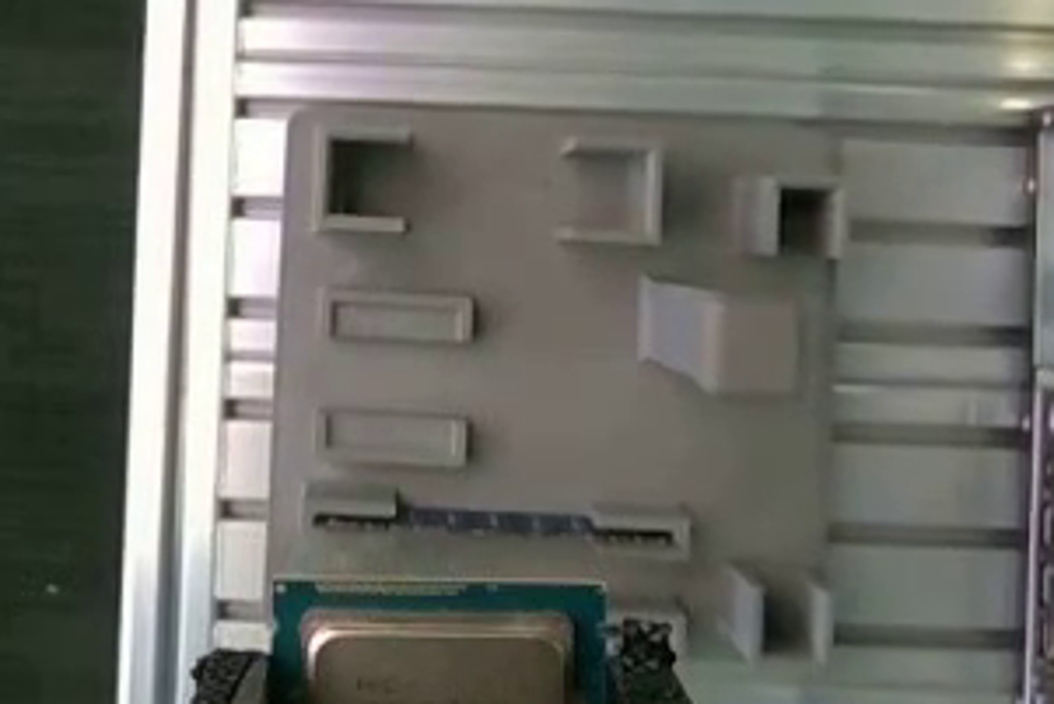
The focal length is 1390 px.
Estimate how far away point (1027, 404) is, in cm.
54.6
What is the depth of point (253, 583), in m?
0.549
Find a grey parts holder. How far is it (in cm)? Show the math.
Location: (555, 323)
Edges: (276, 370), (833, 393)
Apparent size = √((833 − 276)² + (393 − 370)²) = 557 px
Actual size ≈ 21.8 cm
Depth = focal length × actual size ÷ apparent size = 1390 × 21.8 ÷ 557 = 54.4 cm
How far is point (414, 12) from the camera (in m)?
0.558
